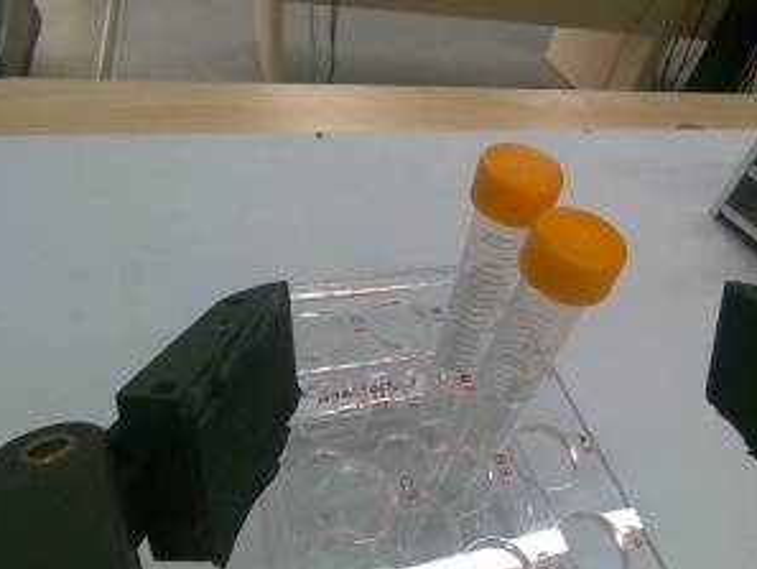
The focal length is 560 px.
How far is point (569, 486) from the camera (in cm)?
13.4
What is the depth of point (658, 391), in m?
0.25
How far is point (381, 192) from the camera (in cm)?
31.4
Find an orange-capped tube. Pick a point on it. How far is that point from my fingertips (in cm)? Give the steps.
Where the fingertips would meet: pixel (495, 316), depth ≈ 11.2 cm
Orange-capped tube: pixel (574, 251), depth ≈ 11.1 cm
Forward = object depth − fingertip depth = 11.1 − 11.2 = -0.1 cm
Right of the fingertips ≈ 1.6 cm
Down from the fingertips ≈ -1.3 cm
Straight-line distance = √(forward² + right² + down²) = √((-0.1)² + 1.6² + (-1.3)²) = 2.1 cm
